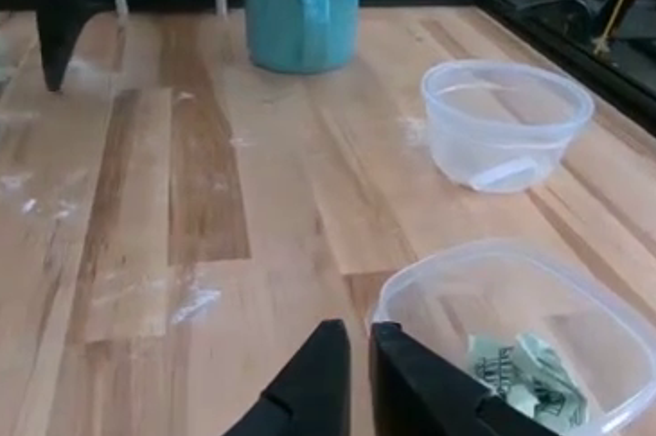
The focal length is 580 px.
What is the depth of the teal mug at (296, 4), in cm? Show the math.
Real span: about 9.6 cm
Opposite edges: (245, 4), (358, 4)
Span in the image = 358 - 245 = 113 px
Distance from the camera = focal length * real span / span in the image = 580 * 9.6 / 113 = 49.3 cm
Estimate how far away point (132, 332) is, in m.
0.26
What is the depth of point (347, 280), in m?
0.30
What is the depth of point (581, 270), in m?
0.31
